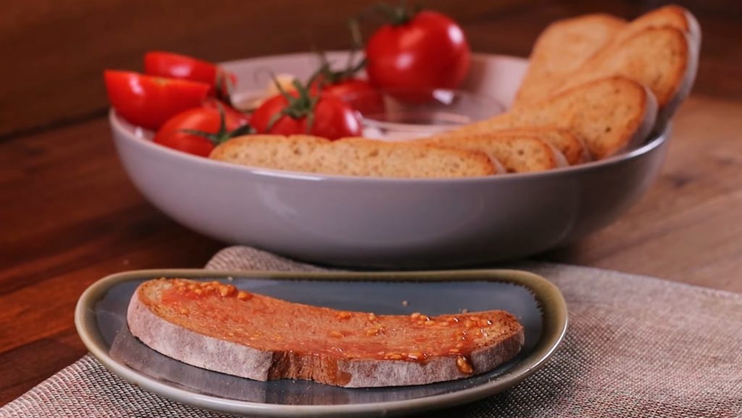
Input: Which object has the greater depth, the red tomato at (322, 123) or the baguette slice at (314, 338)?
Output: red tomato
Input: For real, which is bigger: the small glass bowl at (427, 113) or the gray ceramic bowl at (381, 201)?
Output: gray ceramic bowl
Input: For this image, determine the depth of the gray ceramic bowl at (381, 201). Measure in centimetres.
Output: 70.5
